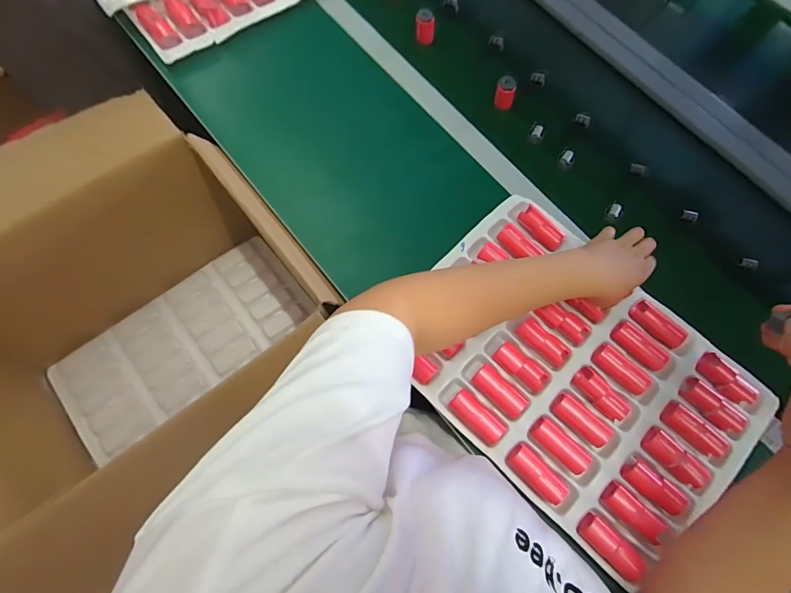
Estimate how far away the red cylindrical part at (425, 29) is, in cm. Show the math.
Endpoints: (424, 8), (424, 46)
Physical span: about 6.7 cm
Span in pixels = 46 - 8 = 38 px
Focal length: about 380 px
Distance from the camera = focal length * physical span / span in pixels = 380 * 6.7 / 38 = 67.0 cm
